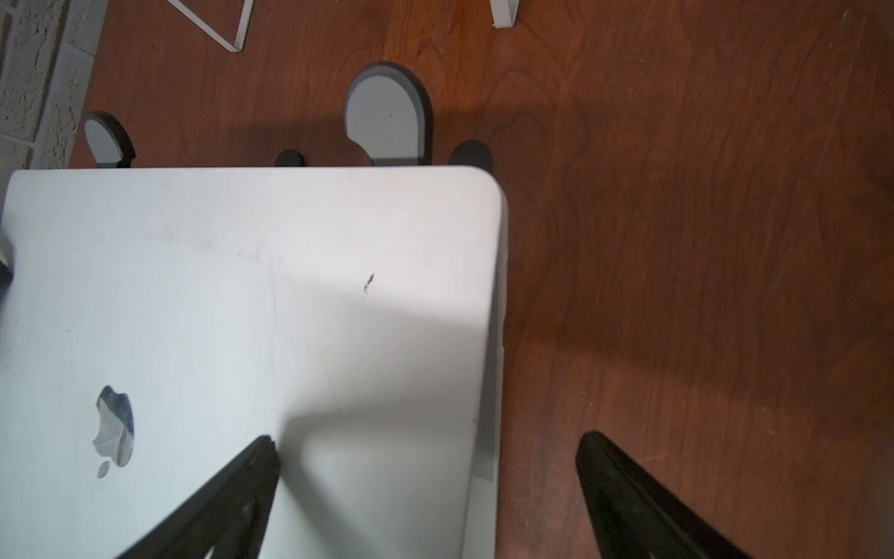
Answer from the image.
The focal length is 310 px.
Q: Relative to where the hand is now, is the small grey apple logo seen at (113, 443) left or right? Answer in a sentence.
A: Relative to my fingers, the small grey apple logo seen at (113, 443) is on my left.
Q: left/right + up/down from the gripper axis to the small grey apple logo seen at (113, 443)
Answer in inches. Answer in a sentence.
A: In the tool frame, pointing the fingers straight at the small grey apple logo seen at (113, 443) calls for a shift of 5.2 in left and 1.1 in down.
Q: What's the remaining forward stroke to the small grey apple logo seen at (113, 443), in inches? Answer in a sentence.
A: The gripper's remaining advance to be level with the small grey apple logo seen at (113, 443) is 0.9 in.
